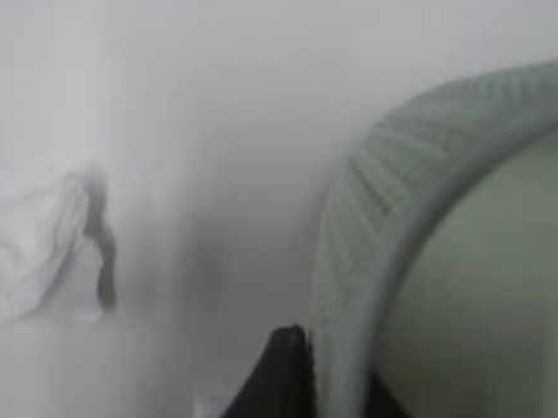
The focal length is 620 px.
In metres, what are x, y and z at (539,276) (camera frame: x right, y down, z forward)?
(0.073, 0.019, 0.172)

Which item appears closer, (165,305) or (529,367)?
(529,367)

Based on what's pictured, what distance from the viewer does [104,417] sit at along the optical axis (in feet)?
0.732

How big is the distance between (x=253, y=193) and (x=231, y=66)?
0.147 ft

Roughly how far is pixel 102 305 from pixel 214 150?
0.217 feet

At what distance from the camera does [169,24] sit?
212mm

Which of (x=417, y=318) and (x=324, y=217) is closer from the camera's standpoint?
(x=417, y=318)

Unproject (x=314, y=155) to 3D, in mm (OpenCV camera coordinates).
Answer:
(13, -19, 226)

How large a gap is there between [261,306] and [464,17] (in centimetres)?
13.1

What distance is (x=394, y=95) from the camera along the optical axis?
0.748ft

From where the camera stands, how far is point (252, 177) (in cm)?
22.3

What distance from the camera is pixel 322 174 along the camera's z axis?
0.227m

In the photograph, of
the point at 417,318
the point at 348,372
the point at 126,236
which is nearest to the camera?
the point at 348,372

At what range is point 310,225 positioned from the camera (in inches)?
8.99

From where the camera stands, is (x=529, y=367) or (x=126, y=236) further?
(x=126, y=236)

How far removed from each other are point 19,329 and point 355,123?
13.6 centimetres

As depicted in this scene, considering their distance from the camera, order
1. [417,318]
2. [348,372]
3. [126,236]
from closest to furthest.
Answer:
[348,372] < [417,318] < [126,236]

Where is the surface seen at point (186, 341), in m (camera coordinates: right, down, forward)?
(-0.033, 0.047, 0.225)

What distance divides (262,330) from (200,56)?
10.0 centimetres

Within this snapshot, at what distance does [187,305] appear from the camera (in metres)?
0.224

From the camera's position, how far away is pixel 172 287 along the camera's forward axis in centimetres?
22.2

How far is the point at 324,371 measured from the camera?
10.0 centimetres

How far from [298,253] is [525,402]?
91 millimetres
